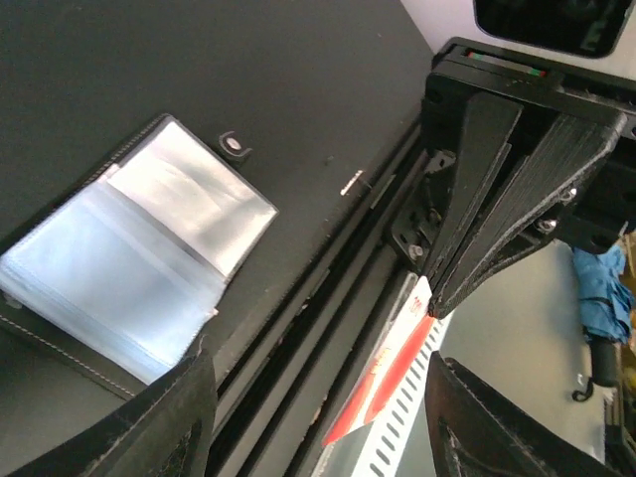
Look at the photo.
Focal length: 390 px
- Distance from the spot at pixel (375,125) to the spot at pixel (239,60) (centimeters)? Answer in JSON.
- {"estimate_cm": 16.0}
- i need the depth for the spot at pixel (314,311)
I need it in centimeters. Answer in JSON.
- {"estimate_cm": 29.7}
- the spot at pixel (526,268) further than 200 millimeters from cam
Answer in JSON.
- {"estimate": true}
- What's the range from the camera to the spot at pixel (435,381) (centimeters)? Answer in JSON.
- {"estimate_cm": 8.8}
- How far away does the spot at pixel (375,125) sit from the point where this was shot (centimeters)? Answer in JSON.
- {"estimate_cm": 41.2}
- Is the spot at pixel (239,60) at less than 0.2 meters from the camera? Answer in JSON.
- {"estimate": false}
